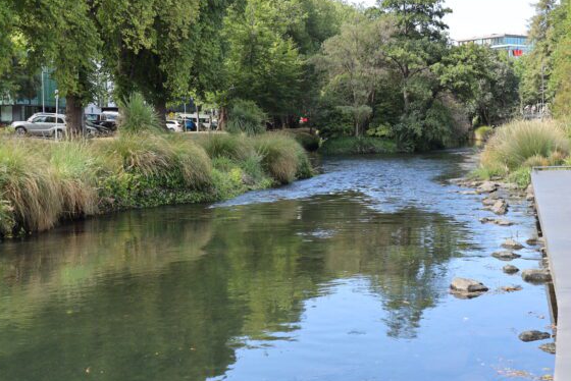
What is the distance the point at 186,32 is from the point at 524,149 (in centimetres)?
1345

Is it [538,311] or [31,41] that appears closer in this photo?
[538,311]

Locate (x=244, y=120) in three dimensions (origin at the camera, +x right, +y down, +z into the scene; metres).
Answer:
(-1.89, -3.22, 35.36)

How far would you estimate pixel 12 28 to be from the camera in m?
21.2

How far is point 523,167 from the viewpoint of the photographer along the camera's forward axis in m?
25.7

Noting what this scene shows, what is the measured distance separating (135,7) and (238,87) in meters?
19.8

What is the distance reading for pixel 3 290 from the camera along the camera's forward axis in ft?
32.9

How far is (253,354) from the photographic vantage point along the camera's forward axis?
23.6ft

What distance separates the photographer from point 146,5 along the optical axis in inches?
1004

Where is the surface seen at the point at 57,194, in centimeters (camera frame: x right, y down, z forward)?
(-459, 6, 1572)

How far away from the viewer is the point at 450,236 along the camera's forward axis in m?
13.8

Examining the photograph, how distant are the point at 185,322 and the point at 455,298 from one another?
3.10 m

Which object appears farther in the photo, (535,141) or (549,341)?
(535,141)

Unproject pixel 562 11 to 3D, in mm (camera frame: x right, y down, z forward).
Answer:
(24217, -15634, 65888)

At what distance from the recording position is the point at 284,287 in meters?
10.0

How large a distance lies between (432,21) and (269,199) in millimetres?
34695

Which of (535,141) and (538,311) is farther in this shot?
(535,141)

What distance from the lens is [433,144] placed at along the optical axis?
173ft

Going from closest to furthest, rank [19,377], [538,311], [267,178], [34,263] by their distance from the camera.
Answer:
[19,377]
[538,311]
[34,263]
[267,178]

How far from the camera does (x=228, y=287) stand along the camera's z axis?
394 inches

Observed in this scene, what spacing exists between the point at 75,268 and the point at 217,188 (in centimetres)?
1057

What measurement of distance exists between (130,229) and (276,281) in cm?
616

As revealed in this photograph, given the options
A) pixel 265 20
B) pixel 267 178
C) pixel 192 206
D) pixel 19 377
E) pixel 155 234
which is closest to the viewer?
pixel 19 377
